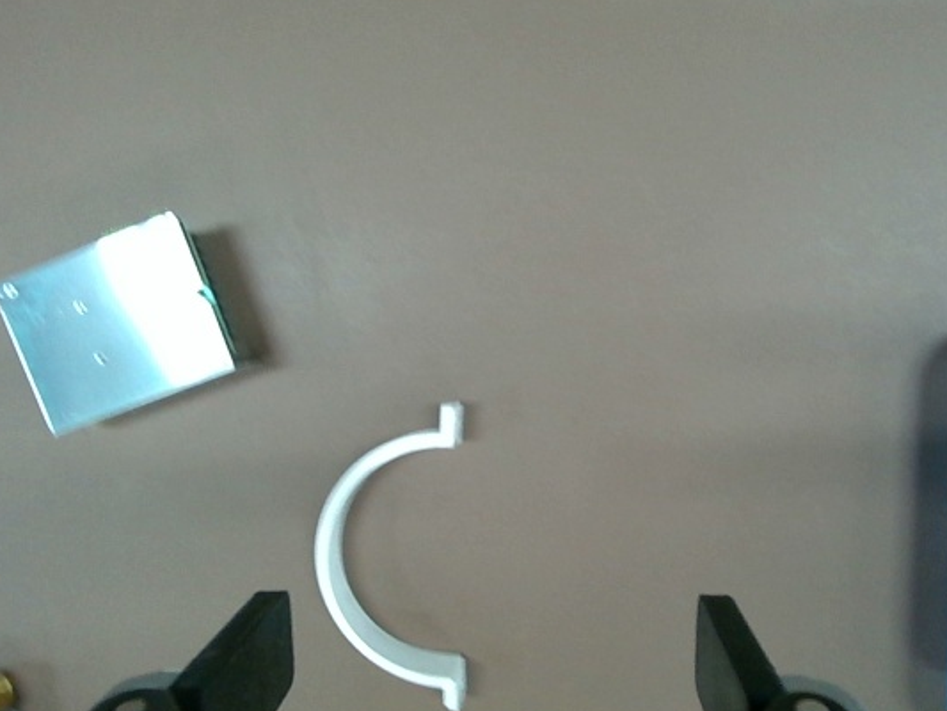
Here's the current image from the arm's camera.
The Euclidean distance from the gripper fingertips to the silver plate located at (114, 324) is 14.5 inches.
